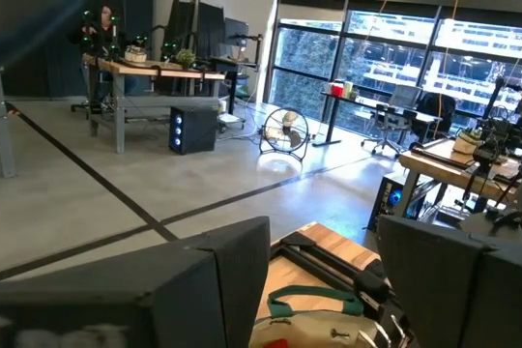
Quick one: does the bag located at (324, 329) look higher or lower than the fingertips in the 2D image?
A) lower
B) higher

A)

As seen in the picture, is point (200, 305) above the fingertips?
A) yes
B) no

B)

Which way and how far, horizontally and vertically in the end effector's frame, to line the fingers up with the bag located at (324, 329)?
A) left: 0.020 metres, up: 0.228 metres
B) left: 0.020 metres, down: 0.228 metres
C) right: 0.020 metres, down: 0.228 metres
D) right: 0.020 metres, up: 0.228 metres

C)

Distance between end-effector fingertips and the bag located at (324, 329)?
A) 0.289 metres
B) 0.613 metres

A)

